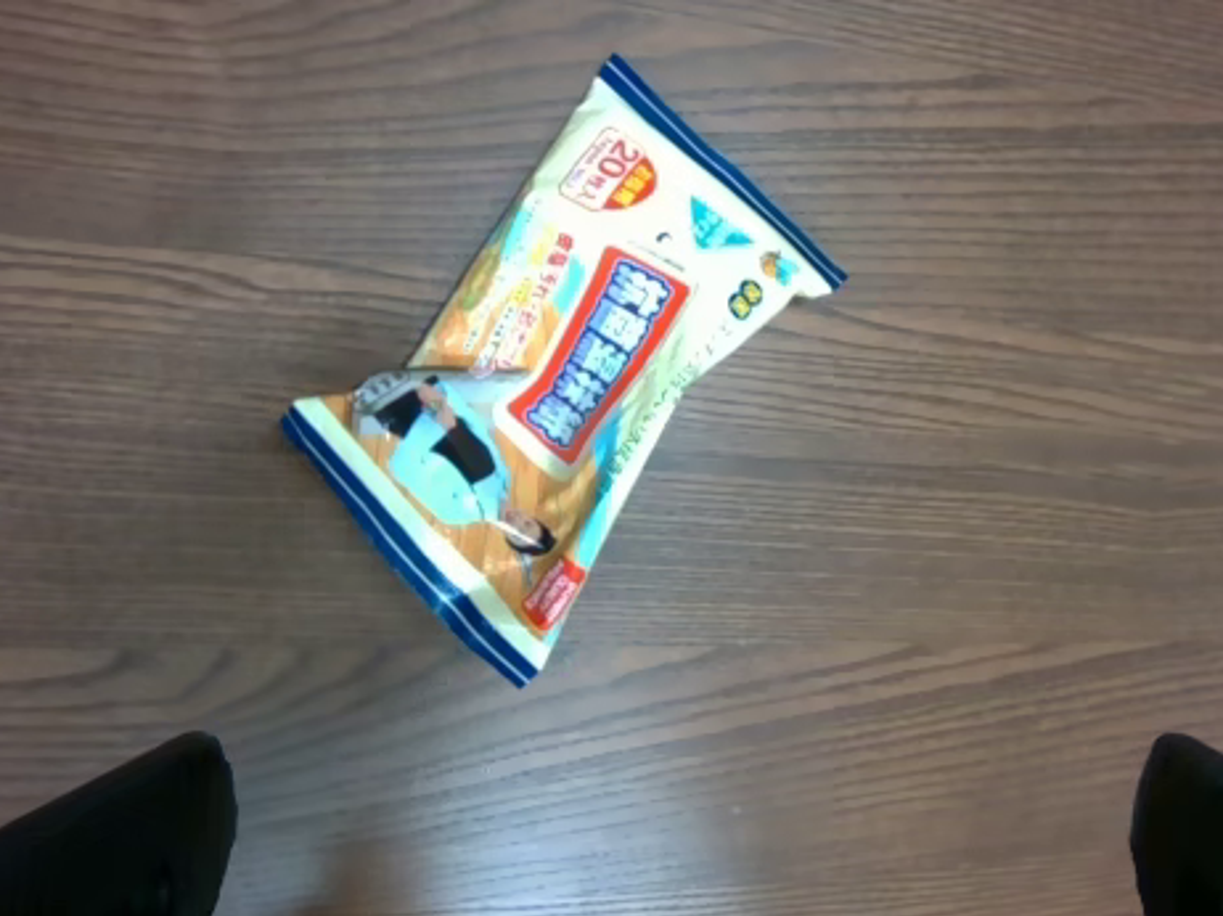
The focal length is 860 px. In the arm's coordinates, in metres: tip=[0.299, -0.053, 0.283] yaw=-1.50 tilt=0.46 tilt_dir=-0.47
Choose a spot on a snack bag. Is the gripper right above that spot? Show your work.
Snack bag: pixel (480, 451)
Going straight down, the gripper lands at: (505, 526)
Offset right in the picture: about -0.009 m
Offset up in the picture: about 0.028 m
Picture right, in the arm's axes = (cos(yaw), sin(yaw)) = (cos(-1.50), sin(-1.50)) = (0.071, -0.997)
Picture up, in the arm's axes = (-sin(yaw), cos(yaw)) = (0.997, 0.071)
Move = offset right * picture right + offset up * picture up = -0.009 * (0.071, -0.997) + 0.028 * (0.997, 0.071) = (0.027, 0.011) m
New position = tip + move = (0.299, -0.053) + (0.027, 0.011) = (0.326, -0.042) m
Length of the move = sqrt(0.027^2 + 0.011^2) = 0.029 m
Lined up (within 0.02 m)? 0.029 >= 0.02, so no
